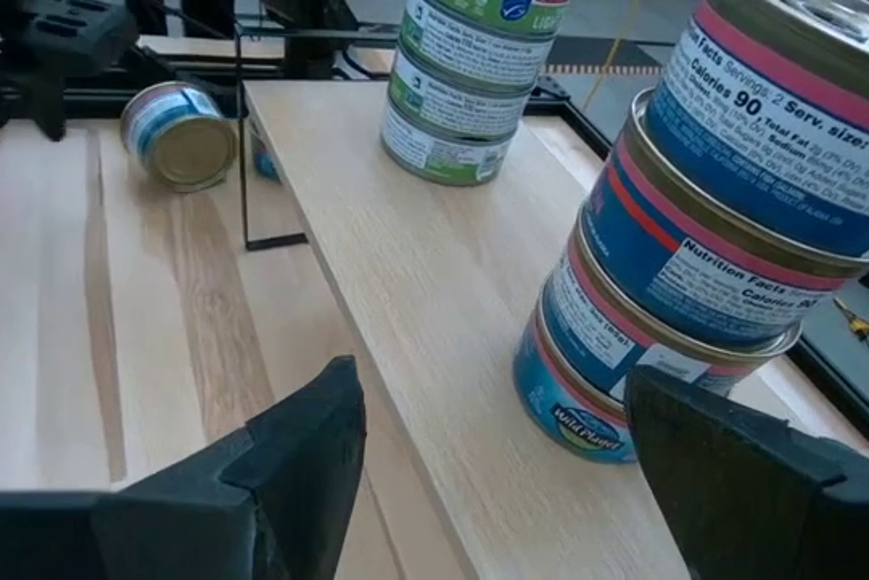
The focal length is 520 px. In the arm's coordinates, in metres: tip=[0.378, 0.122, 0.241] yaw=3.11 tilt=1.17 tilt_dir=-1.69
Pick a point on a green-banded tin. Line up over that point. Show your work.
Green-banded tin: pixel (465, 111)
Going straight down, the gripper lands: below the image
Error right in the image ~ 0.003 m
Error up in the image ~ 0.212 m
Image right, in the arm's axes = (cos(yaw), sin(yaw)) = (cos(3.11), sin(3.11)) = (-1.000, 0.032)
Image up, in the arm's axes = (-sin(yaw), cos(yaw)) = (-0.032, -1.000)
Move = error right * image right + error up * image up = 0.003 * (-1.000, 0.032) + 0.212 * (-0.032, -1.000) = (-0.010, -0.212) m
Goal = tip + move = (0.378, 0.122) + (-0.010, -0.212) = (0.368, -0.090) m
Length of the move = sqrt((-0.010)**2 + (-0.212)**2) = 0.212 m
Lined up already (within 0.02 m)? 0.212 >= 0.02, so no
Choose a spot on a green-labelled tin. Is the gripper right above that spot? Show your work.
Green-labelled tin: pixel (490, 62)
Going straight down, the gripper lands: below the image
Error right in the image ~ 0.009 m
Error up in the image ~ 0.210 m
Image right, in the arm's axes = (cos(yaw), sin(yaw)) = (cos(3.11), sin(3.11)) = (-1.000, 0.032)
Image up, in the arm's axes = (-sin(yaw), cos(yaw)) = (-0.032, -1.000)
Move = error right * image right + error up * image up = 0.009 * (-1.000, 0.032) + 0.210 * (-0.032, -1.000) = (-0.016, -0.210) m
Goal = tip + move = (0.378, 0.122) + (-0.016, -0.210) = (0.362, -0.088) m
Length of the move = sqrt((-0.016)**2 + (-0.210)**2) = 0.211 m
Lined up (within 0.02 m)? 0.211 >= 0.02, so no
